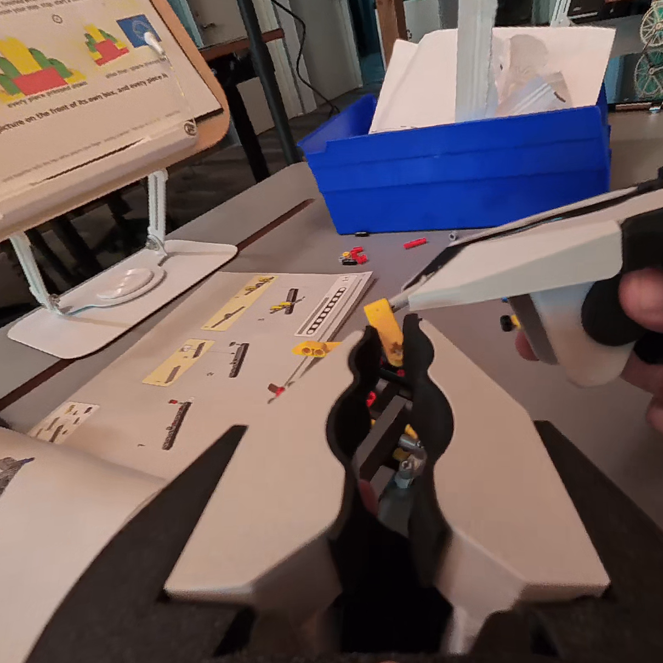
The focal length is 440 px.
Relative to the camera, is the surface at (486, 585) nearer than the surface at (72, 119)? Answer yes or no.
Yes
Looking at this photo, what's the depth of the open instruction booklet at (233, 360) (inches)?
Around 14.7 in
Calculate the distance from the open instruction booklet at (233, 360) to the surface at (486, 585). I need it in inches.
Around 13.0 in
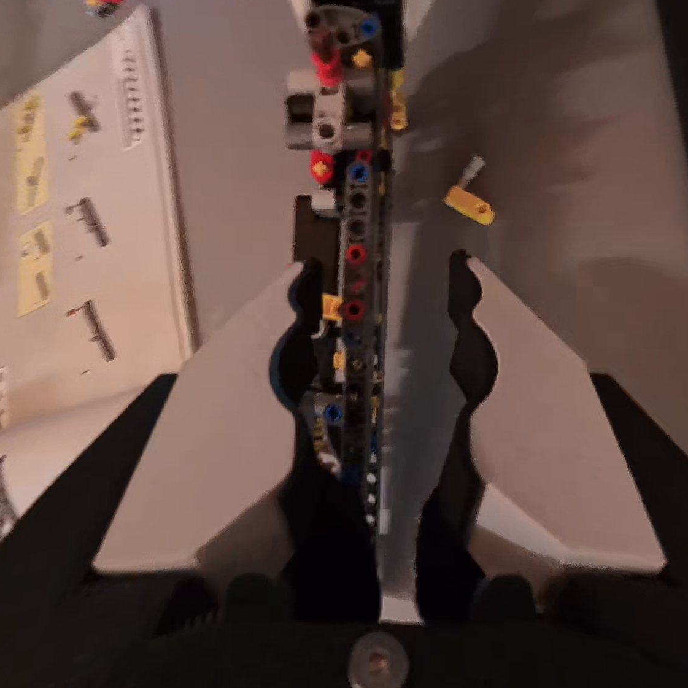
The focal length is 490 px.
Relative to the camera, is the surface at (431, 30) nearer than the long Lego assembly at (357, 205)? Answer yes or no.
No
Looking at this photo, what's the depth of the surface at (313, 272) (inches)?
Around 5.1 in
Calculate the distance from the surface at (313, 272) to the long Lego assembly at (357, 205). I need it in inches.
Around 1.1 in
